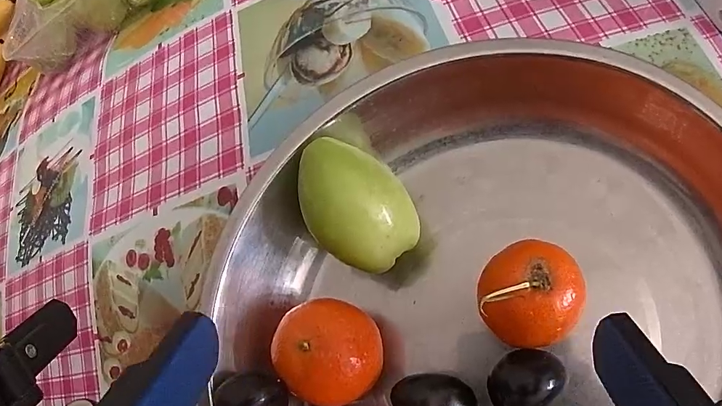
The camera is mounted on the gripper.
From the camera's view, to reach the green apple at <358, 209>, which way must the steel bowl at <587, 150> travel horizontally?
left
Does the green apple span more than 0.01 meters in width? (Y/N)
Y
